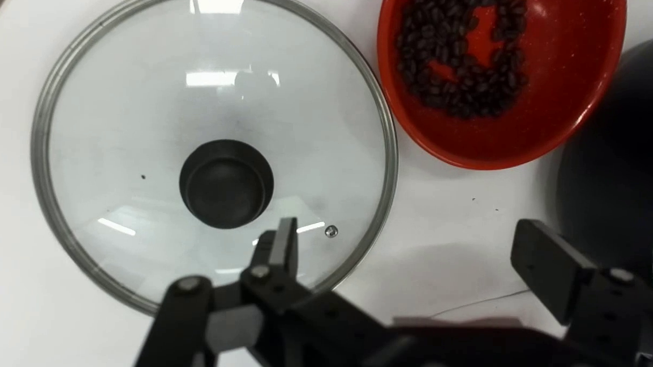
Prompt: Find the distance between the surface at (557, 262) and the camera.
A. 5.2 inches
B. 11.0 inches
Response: A. 5.2 inches

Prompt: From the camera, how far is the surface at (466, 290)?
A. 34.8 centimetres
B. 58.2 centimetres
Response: A. 34.8 centimetres

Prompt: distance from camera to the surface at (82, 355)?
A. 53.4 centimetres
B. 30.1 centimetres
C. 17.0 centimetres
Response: B. 30.1 centimetres

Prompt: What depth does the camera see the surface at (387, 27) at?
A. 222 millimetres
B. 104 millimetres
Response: A. 222 millimetres

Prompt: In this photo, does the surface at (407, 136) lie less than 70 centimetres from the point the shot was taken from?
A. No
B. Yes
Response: B. Yes

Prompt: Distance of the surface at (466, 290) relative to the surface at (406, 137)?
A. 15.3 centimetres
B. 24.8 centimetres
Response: A. 15.3 centimetres

